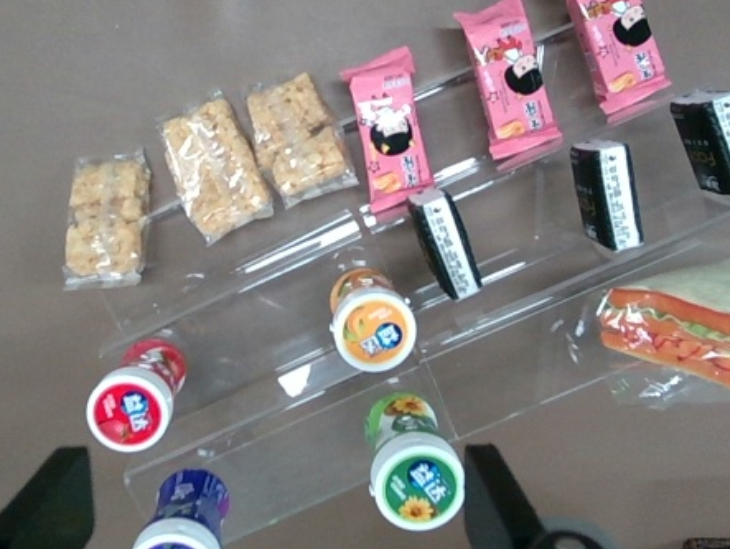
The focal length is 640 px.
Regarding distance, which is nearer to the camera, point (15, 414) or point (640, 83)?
point (640, 83)

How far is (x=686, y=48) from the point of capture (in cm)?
57.6

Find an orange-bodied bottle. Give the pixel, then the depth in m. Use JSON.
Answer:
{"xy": [373, 317], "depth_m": 0.422}

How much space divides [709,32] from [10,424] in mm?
740

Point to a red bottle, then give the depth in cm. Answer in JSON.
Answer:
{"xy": [135, 403], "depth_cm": 41.9}

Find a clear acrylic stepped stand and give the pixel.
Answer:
[449, 314]

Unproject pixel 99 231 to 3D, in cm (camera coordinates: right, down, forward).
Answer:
(-22.1, -3.6, 51.2)

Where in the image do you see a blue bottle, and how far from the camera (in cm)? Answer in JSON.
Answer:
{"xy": [177, 541], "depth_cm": 37.4}

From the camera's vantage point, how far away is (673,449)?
65.8 cm

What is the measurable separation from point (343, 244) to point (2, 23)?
35.6 cm

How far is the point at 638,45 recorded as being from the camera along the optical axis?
50.6 centimetres

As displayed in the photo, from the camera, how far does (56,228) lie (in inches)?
21.86

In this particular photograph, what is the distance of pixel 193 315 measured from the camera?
0.582m

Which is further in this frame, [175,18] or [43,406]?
[43,406]

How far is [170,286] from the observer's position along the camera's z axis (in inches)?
22.60

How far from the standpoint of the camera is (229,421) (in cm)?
60.9

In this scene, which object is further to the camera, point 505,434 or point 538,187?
point 505,434

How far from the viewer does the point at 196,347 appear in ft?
1.930

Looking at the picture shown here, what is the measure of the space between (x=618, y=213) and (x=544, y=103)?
115mm

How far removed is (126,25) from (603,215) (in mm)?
420

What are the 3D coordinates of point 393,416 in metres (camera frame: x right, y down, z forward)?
(0.018, 0.092, 0.425)

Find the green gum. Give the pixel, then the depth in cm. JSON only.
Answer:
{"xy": [414, 470], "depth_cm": 38.0}
